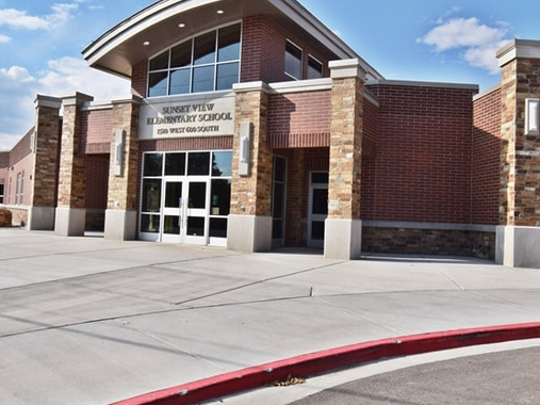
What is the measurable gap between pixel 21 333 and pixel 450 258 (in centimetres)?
1357

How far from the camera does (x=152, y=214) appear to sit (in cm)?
2114

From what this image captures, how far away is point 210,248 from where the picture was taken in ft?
60.0

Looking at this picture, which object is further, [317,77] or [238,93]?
[317,77]

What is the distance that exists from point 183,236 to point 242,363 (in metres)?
14.5

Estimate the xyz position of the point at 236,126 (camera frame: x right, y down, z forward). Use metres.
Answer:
(-1.06, -2.47, 18.40)

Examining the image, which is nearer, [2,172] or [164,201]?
[164,201]

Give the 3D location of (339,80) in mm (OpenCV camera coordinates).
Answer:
(2047, -3610, 16795)

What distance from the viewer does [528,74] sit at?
15.6 m

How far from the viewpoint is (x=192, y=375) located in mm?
5614

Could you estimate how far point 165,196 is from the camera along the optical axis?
20.9 metres

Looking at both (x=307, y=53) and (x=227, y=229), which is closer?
(x=227, y=229)

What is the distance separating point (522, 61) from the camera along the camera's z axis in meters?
15.5

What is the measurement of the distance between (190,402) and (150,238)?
16353 mm

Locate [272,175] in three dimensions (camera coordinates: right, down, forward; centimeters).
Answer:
(8, -93, 1923)

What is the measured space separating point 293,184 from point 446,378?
1529cm

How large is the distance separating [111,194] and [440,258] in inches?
471

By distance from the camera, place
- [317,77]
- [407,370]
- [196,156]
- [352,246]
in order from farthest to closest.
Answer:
[317,77]
[196,156]
[352,246]
[407,370]

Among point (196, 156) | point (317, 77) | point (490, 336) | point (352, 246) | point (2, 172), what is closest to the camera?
point (490, 336)

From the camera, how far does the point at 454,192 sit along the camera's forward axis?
735 inches

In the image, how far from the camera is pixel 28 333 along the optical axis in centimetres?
700

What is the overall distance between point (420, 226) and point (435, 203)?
2.97 feet

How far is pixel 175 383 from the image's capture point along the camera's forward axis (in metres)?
5.41
